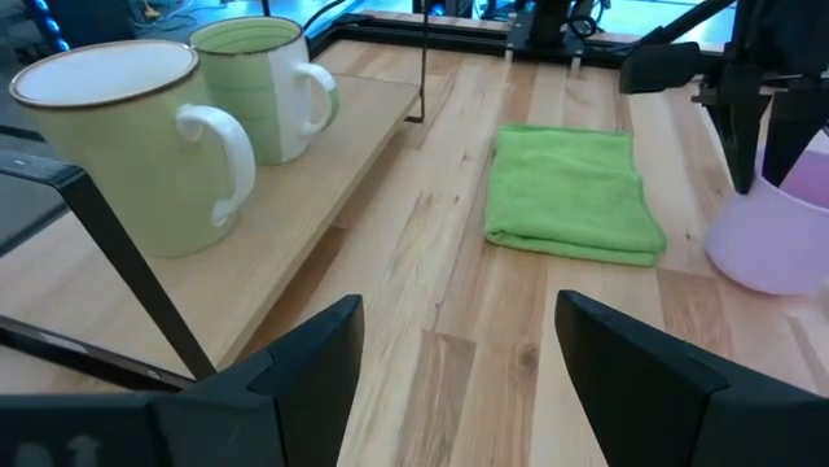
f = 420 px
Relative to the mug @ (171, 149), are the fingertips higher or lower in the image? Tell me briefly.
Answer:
The fingertips are lower in the image.
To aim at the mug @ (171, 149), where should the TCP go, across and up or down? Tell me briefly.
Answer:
Go 15.6 centimeters to the left and 2.0 centimeters up.
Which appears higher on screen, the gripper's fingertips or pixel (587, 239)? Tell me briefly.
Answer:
Pixel (587, 239) is higher in the picture.
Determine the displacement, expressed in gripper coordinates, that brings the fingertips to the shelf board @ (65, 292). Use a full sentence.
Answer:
It's 24.4 centimeters to the left, 7.2 centimeters down and 14.7 centimeters forward in the gripper's frame.
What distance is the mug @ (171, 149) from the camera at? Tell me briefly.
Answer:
Roughly 24.5 centimeters.
